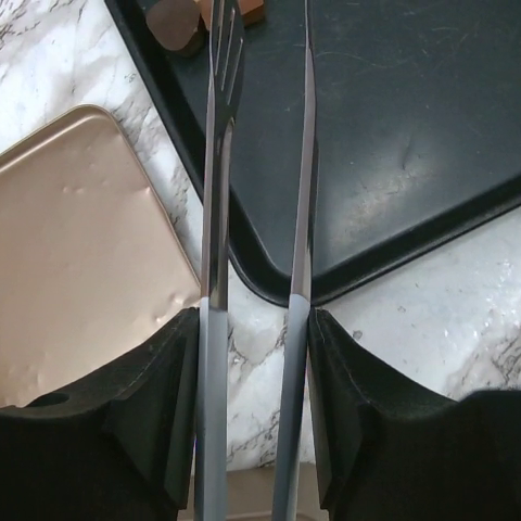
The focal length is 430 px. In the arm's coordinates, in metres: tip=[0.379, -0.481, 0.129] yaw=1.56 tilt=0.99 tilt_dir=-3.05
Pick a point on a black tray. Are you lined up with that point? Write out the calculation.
Black tray: at (445, 142)
Going straight down, the gripper lands at: (290, 316)
Gap right in the picture ~ 0.090 m
Gap up in the picture ~ 0.096 m
Picture right, in the arm's axes = (cos(yaw), sin(yaw)) = (cos(1.56), sin(1.56)) = (0.011, 1.000)
Picture up, in the arm's axes = (-sin(yaw), cos(yaw)) = (-1.000, 0.011)
Move = gap right * picture right + gap up * picture up = 0.090 * (0.011, 1.000) + 0.096 * (-1.000, 0.011) = (-0.095, 0.091) m
New position = tip + move = (0.379, -0.481) + (-0.095, 0.091) = (0.284, -0.390) m
Length of the move = sqrt((-0.095)**2 + 0.091**2) = 0.132 m
Lined up (within 0.02 m)? 0.132 >= 0.02, so no
